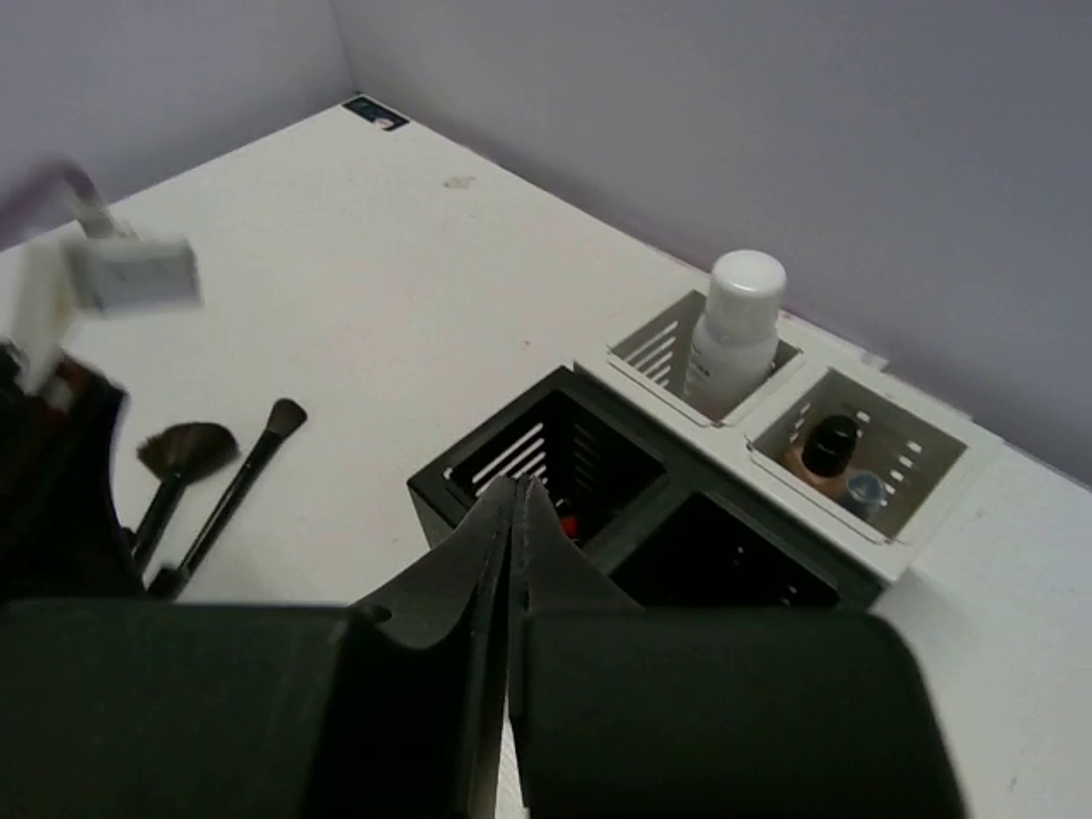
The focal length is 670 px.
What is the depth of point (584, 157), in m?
0.66
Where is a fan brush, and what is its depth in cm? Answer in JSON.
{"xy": [183, 453], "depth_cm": 48.5}
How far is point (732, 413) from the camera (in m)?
0.33
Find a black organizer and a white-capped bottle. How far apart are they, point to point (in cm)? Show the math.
Black organizer: at (673, 528), depth ≈ 31.0 cm
White-capped bottle: at (734, 348), depth ≈ 33.7 cm
Gap in the image plane ≈ 9.3 cm
Depth gap = 33.7 − 31.0 = 2.7 cm
Straight-line distance = √(gap in the image plane² + depth gap²) = √(9.3² + 2.7²) = 9.7 cm
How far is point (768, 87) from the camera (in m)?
0.48
